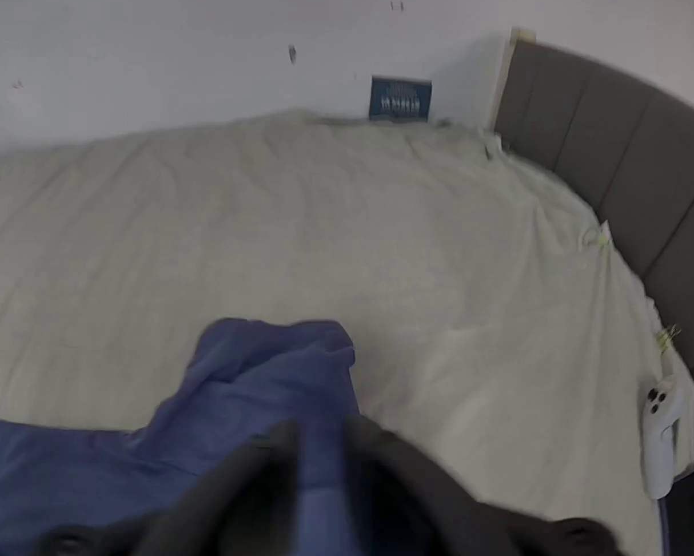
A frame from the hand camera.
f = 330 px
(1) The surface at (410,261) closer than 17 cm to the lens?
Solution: No.
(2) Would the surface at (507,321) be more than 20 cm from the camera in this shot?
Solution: Yes.
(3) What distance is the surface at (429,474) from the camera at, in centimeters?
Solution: 7 cm.
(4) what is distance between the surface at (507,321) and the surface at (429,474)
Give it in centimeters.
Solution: 30 cm.
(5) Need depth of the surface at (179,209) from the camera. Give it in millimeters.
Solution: 439 mm.
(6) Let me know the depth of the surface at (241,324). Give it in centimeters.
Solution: 28 cm.
